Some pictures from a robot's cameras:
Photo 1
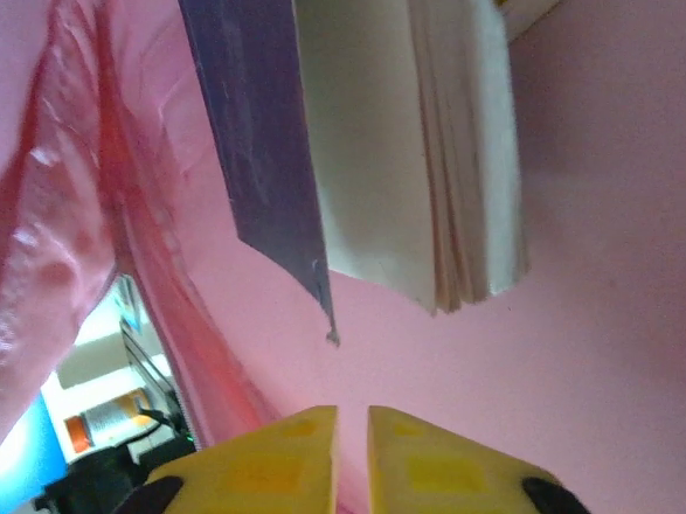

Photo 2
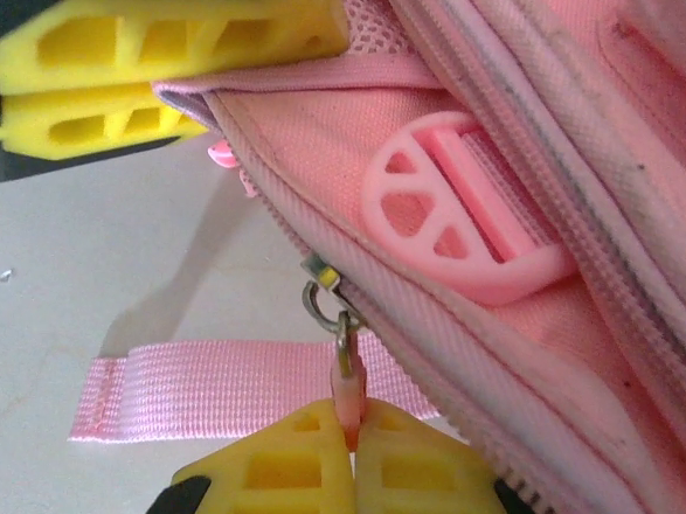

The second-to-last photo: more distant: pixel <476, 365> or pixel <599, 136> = pixel <476, 365>
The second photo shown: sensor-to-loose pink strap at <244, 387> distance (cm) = 13.9
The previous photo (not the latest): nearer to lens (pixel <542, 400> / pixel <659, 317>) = pixel <659, 317>
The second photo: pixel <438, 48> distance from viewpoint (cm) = 7.5
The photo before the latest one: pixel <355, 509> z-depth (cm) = 27.0
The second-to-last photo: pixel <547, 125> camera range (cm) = 12.6
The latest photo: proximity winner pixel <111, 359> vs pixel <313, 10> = pixel <313, 10>
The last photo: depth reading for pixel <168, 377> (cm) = 14.5
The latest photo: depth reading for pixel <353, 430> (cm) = 7.8
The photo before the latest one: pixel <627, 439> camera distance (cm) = 13.1
